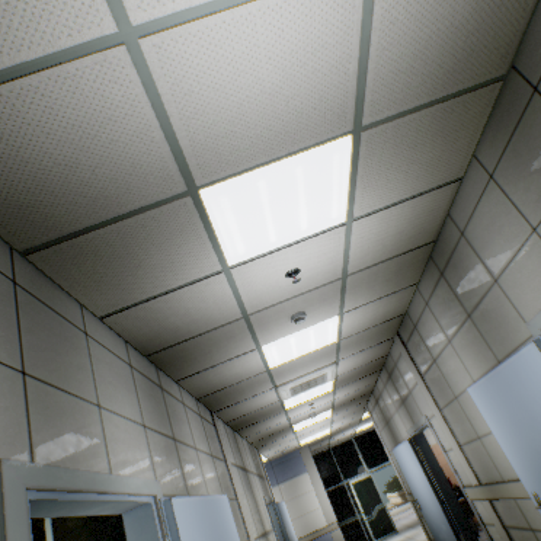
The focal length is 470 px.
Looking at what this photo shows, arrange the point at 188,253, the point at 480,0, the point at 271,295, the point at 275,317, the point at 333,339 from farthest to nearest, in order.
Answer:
the point at 333,339, the point at 275,317, the point at 271,295, the point at 188,253, the point at 480,0

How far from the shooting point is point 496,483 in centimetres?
547

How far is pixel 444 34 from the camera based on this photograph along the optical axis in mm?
2242

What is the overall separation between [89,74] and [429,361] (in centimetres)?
559

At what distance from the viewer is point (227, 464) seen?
6.53m

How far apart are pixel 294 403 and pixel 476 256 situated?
5.48 meters

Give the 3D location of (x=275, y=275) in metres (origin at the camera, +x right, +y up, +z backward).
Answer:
(0.04, -0.03, -3.87)

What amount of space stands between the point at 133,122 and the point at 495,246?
288 centimetres

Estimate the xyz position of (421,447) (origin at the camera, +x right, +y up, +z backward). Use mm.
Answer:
(2731, -3173, -8685)

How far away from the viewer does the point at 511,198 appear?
10.4 feet

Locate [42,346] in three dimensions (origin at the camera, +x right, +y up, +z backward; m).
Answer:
(-1.16, -0.38, -2.41)

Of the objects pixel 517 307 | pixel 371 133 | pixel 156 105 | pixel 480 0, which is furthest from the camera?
pixel 517 307

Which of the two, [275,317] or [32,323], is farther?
[275,317]

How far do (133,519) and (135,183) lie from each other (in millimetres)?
2198

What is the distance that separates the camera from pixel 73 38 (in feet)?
5.30

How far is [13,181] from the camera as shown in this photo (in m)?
2.06

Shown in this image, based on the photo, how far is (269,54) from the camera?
77.7 inches

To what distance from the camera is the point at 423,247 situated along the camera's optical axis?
456 cm

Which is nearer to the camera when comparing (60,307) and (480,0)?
(480,0)

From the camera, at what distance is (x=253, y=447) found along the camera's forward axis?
36.7ft

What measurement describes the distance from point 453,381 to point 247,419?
3.89 meters

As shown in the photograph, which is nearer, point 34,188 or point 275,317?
point 34,188

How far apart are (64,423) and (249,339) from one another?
2696mm
